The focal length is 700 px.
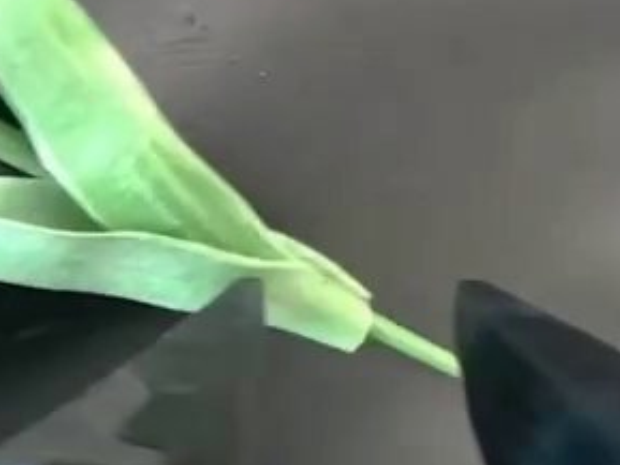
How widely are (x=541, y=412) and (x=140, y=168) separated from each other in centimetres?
5.9

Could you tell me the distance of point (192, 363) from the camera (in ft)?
0.249

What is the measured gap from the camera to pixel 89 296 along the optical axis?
10.4cm

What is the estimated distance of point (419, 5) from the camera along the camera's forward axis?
0.441 feet

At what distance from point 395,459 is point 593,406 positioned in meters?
0.093

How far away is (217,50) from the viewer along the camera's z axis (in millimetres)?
114

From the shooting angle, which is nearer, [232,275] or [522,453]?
[522,453]

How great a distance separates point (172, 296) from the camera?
4.12 inches

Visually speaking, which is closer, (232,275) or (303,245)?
(232,275)

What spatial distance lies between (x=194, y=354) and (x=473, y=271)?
3.65 inches

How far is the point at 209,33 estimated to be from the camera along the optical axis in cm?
11.3

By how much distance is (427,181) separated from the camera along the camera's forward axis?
144 millimetres

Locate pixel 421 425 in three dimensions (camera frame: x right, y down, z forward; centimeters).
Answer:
(2.5, 4.2, 15.7)

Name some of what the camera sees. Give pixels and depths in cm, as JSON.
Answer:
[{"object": "stem", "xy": [412, 346], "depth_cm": 15.0}]

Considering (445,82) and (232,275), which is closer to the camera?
(232,275)

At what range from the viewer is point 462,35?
5.59 inches

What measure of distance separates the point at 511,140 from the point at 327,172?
50mm

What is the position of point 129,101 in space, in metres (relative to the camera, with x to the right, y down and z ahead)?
(-0.024, -0.018, 0.092)
